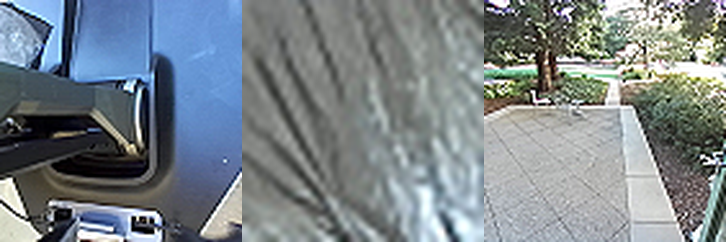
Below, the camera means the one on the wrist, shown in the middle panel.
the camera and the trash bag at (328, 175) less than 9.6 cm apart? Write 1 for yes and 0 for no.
0
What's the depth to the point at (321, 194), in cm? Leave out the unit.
12.7
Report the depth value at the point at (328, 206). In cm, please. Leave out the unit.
12.5
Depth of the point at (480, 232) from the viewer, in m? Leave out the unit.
0.124
